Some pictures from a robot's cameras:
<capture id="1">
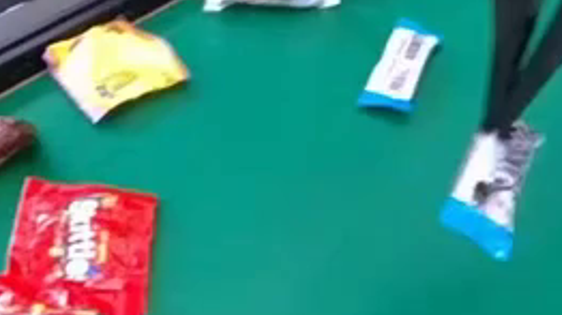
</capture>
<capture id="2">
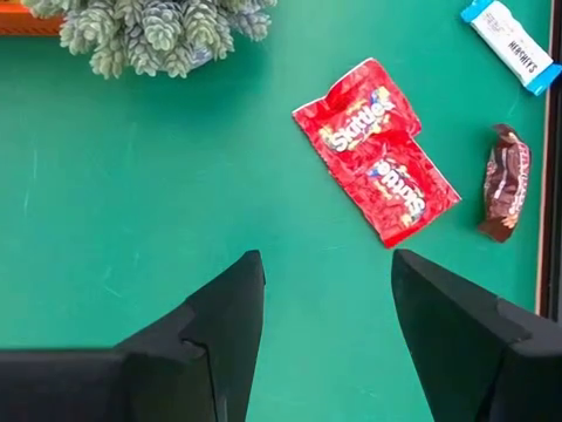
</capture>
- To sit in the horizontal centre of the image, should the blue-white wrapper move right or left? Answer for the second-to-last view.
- left
